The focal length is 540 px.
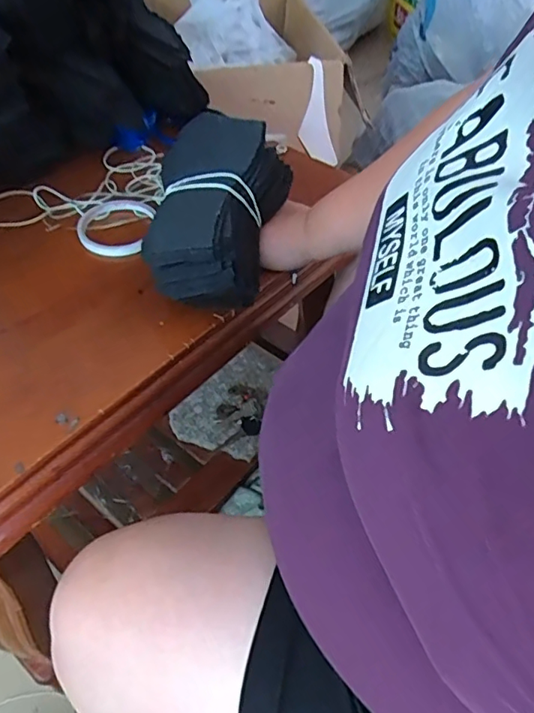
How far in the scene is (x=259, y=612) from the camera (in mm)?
347

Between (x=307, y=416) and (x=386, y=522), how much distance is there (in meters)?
0.15

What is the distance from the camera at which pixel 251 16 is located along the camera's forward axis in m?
1.01

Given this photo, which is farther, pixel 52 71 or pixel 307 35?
pixel 307 35

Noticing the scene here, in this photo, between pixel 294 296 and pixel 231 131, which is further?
pixel 294 296

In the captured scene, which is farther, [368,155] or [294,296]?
[368,155]

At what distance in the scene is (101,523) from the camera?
738 millimetres

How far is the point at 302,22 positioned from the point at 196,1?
10.59 inches

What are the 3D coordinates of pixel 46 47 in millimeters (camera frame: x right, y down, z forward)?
(-215, -301, 529)

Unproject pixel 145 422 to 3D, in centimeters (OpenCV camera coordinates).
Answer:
(-10.7, 5.8, 47.7)

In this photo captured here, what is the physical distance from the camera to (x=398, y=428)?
0.22 meters

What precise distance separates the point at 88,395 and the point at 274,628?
0.22 meters

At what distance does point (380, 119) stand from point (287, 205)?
2.206 ft

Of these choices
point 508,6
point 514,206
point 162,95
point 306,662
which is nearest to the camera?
point 514,206

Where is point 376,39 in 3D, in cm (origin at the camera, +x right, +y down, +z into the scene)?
(40.5, -116.9, 200.0)

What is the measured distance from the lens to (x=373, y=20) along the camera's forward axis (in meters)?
1.93

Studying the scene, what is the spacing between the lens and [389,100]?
3.673 feet

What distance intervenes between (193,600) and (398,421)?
0.22 m

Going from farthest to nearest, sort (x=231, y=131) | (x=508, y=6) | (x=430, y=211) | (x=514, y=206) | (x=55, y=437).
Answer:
1. (x=508, y=6)
2. (x=231, y=131)
3. (x=55, y=437)
4. (x=430, y=211)
5. (x=514, y=206)

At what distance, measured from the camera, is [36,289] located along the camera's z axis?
52.8cm

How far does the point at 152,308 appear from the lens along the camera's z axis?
1.679 ft

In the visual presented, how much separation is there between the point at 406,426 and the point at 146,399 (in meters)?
0.30

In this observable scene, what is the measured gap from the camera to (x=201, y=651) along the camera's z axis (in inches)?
13.28
